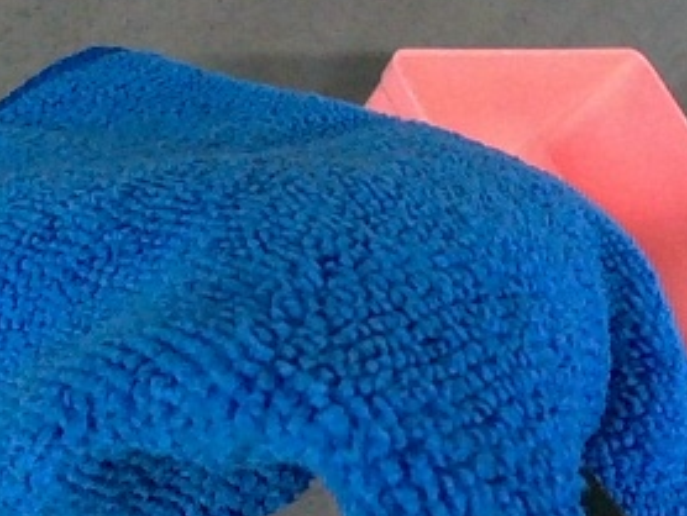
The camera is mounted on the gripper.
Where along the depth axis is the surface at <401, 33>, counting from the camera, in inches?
28.6 inches, roughly.
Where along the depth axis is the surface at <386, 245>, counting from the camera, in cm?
That's 8.6 centimeters.
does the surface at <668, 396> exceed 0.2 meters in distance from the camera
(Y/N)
N
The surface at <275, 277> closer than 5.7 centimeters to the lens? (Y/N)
N
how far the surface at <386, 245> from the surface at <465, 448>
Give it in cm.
About 2.2 centimeters apart.
